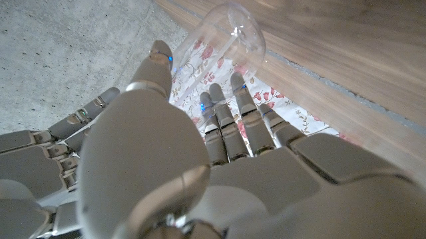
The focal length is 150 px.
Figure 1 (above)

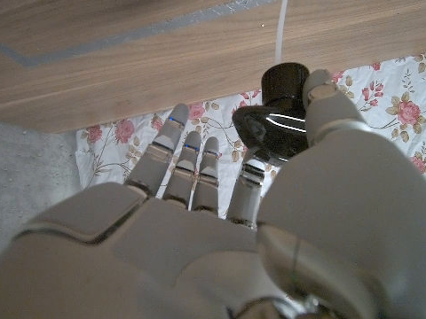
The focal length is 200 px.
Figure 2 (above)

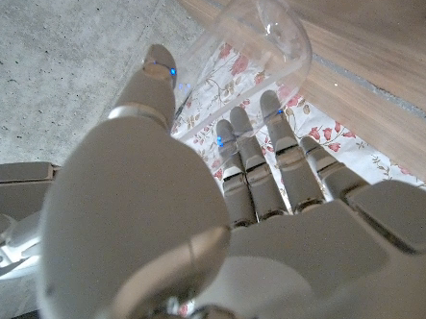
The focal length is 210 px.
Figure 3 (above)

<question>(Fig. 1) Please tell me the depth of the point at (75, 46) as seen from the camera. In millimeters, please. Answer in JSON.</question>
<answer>{"result_mm": 547}</answer>
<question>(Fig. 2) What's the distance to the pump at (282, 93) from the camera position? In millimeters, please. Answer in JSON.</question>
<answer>{"result_mm": 116}</answer>
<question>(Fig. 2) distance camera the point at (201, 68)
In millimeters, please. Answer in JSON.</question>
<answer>{"result_mm": 394}</answer>
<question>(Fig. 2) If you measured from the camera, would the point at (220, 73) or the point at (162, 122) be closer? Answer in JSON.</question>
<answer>{"result": "point at (220, 73)"}</answer>
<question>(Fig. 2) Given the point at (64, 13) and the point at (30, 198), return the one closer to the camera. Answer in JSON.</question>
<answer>{"result": "point at (64, 13)"}</answer>
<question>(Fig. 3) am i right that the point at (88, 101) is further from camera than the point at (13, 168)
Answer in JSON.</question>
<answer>{"result": true}</answer>
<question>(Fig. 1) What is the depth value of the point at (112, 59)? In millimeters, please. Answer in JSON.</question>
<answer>{"result_mm": 646}</answer>
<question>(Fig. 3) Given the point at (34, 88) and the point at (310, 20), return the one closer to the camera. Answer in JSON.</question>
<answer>{"result": "point at (310, 20)"}</answer>
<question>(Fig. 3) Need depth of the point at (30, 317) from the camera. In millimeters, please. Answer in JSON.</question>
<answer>{"result_mm": 1188}</answer>
